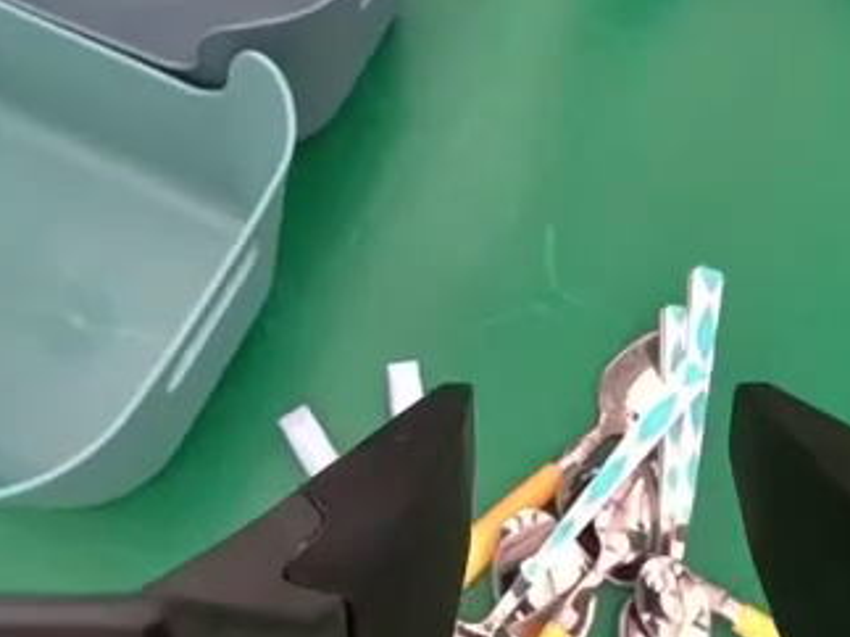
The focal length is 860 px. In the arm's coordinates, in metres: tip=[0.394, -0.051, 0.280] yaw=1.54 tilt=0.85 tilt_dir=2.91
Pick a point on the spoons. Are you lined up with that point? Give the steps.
Spoons: at (606, 493)
Going straight down, the gripper lands at: (412, 631)
Offset right in the image ≈ 0.076 m
Offset up in the image ≈ 0.054 m
Image right, in the arm's axes = (cos(yaw), sin(yaw)) = (cos(1.54), sin(1.54)) = (0.031, 1.000)
Image up, in the arm's axes = (-sin(yaw), cos(yaw)) = (-1.000, 0.031)
Move = offset right * image right + offset up * image up = 0.076 * (0.031, 1.000) + 0.054 * (-1.000, 0.031) = (-0.052, 0.078) m
New position = tip + move = (0.394, -0.051) + (-0.052, 0.078) = (0.342, 0.027) m
Length of the move = sqrt((-0.052)^2 + 0.078^2) = 0.094 m
Lined up (within 0.02 m)? 0.094 >= 0.02, so no
